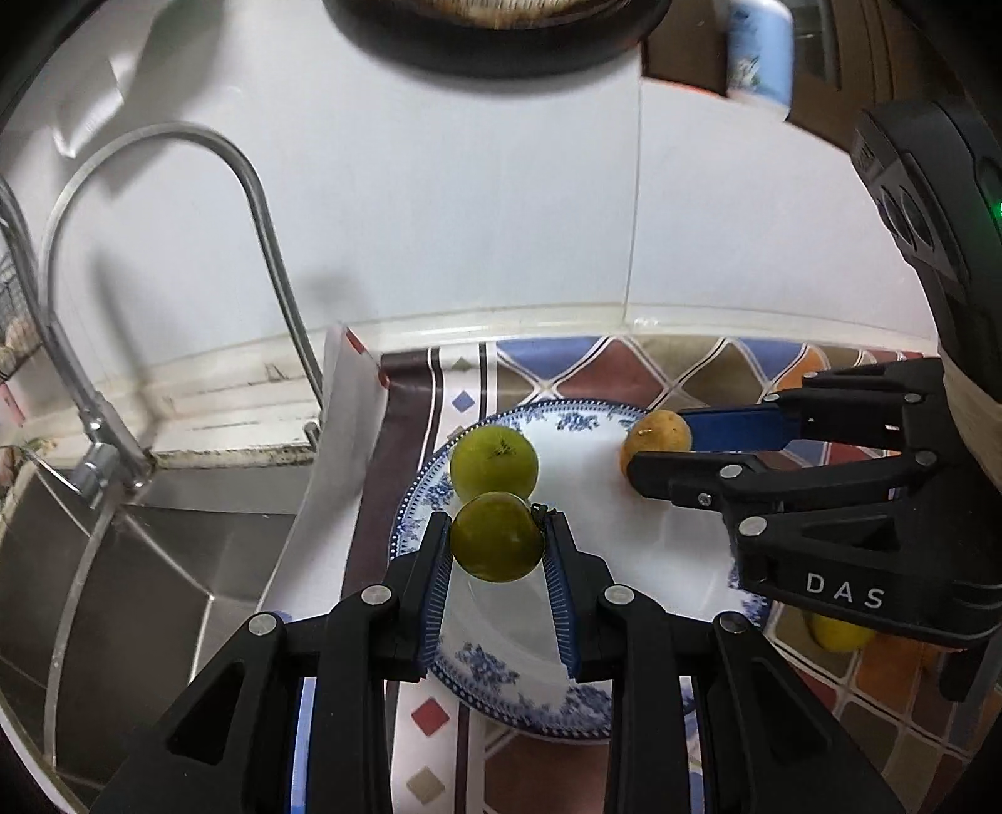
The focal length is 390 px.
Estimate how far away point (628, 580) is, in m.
0.185
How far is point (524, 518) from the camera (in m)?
0.106
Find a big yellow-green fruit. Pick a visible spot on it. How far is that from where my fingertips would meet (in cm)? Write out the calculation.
Where the fingertips would meet: at (496, 525), depth ≈ 13.1 cm
Big yellow-green fruit: at (495, 538), depth ≈ 10.0 cm
Ahead = object depth - fingertip depth = 10.0 - 13.1 = -3.1 cm
Right of the fingertips ≈ 0.0 cm
Down from the fingertips ≈ -0.5 cm
Straight-line distance = sqrt(ahead^2 + right^2 + down^2) = sqrt((-3.1)^2 + 0.0^2 + (-0.5)^2) = 3.1 cm
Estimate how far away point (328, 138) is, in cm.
18.8
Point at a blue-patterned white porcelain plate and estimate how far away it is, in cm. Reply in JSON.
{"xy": [499, 659], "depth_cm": 15.3}
